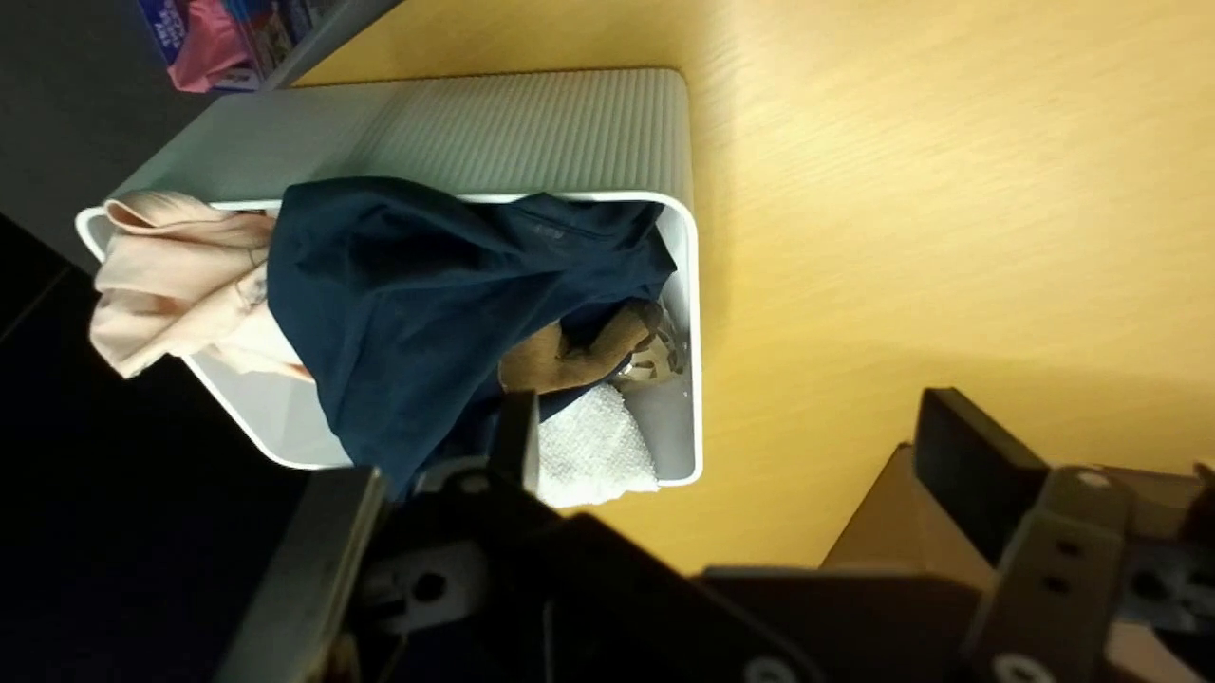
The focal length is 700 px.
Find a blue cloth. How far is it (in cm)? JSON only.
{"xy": [420, 278], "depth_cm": 35.8}
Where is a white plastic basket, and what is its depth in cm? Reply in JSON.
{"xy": [575, 136], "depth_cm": 40.2}
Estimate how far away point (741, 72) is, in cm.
46.7
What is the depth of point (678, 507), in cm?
90.5
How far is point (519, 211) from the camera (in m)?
0.363
